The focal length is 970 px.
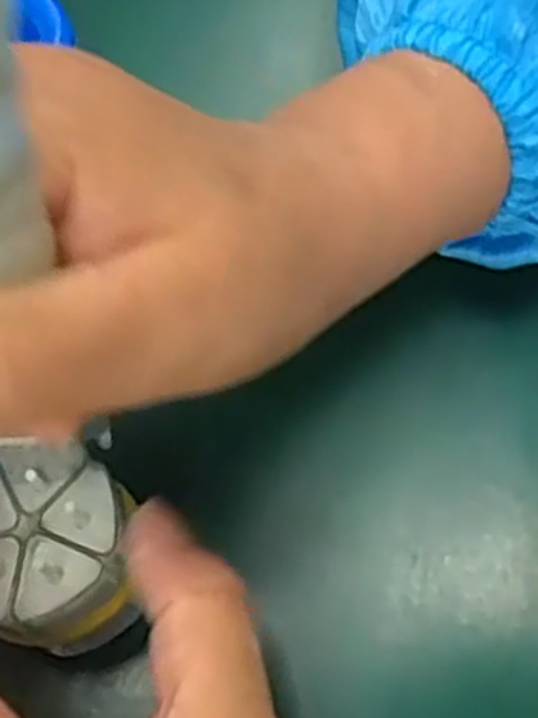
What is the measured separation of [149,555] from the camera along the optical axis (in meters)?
0.210

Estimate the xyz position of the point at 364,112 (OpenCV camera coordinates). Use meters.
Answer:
(0.022, -0.057, 0.217)

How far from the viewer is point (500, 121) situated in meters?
0.231

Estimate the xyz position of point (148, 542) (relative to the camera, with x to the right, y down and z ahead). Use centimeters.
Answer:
(-2.5, 3.7, 21.2)

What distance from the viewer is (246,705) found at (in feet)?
0.644

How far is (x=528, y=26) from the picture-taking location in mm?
227

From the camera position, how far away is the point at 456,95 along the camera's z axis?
229 millimetres

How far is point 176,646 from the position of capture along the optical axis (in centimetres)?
19.8

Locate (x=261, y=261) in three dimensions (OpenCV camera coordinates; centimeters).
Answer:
(-0.1, -1.8, 17.6)

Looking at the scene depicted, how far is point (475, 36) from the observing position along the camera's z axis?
0.235 meters

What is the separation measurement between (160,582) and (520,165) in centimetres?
13.0

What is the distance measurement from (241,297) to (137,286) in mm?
23

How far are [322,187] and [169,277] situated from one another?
4.9 cm

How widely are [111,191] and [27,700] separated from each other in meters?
0.150

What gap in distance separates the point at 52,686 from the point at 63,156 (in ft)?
0.509

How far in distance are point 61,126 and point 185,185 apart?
0.025m

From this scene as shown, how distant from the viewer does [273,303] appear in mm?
179

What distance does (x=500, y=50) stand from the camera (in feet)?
0.757
